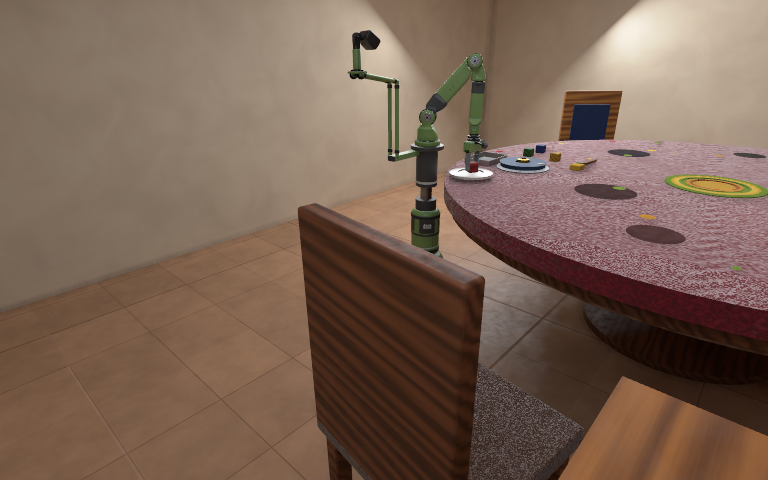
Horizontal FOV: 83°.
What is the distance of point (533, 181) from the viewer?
2168 millimetres

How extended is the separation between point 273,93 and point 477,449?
3.21 m

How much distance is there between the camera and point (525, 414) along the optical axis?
111.8 centimetres

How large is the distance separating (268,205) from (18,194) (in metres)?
1.67

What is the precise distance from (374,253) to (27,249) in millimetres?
2800

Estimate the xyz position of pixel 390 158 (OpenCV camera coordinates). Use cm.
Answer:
(3.1, -39.2, 210.7)

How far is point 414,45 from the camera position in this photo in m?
4.60

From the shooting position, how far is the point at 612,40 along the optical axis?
15.416 ft

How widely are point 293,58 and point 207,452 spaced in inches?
117.85

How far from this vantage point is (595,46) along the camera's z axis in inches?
189.93

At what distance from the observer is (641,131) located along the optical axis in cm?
476.2

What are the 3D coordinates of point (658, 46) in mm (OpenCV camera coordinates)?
(2781, -1960, 4442)

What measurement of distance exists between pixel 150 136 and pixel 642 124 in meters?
4.75

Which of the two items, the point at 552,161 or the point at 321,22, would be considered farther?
the point at 321,22

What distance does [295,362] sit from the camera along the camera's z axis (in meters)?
2.12

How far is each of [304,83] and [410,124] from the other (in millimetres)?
1506

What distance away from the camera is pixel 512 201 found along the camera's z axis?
187.5 cm

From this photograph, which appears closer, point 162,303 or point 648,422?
point 648,422

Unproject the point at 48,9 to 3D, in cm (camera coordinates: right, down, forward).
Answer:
(-183.1, -125.8, 239.3)

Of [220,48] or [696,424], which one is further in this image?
[220,48]

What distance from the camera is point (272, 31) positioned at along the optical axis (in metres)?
3.39

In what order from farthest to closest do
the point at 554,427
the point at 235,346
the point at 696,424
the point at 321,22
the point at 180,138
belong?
1. the point at 321,22
2. the point at 180,138
3. the point at 235,346
4. the point at 554,427
5. the point at 696,424

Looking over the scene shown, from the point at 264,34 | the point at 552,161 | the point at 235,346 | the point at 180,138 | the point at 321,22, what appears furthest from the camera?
the point at 321,22
